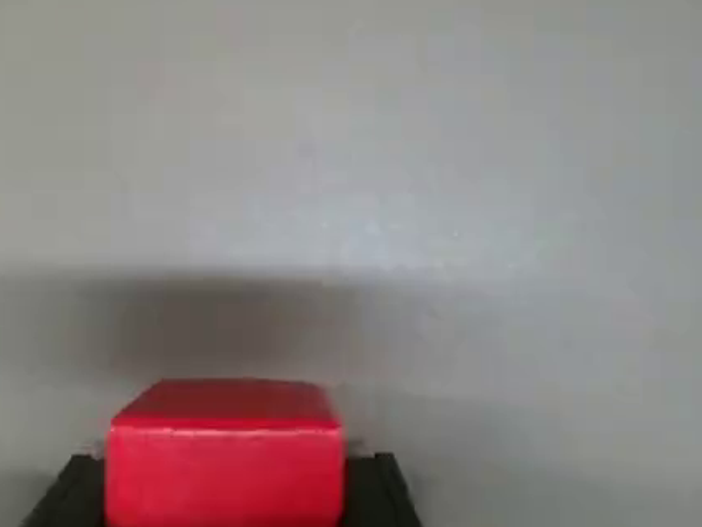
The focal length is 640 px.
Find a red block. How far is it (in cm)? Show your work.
Location: (223, 494)
Edge pixels: (106, 510), (337, 519)
Apparent size = sqrt((337 - 106)^2 + (519 - 510)^2) = 231 px
Real size: about 4.3 cm
Distance from the camera = focal length * real size / apparent size = 640 * 4.3 / 231 = 11.9 cm
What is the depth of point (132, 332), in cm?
18.3
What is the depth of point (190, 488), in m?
0.118
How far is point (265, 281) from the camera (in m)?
0.183
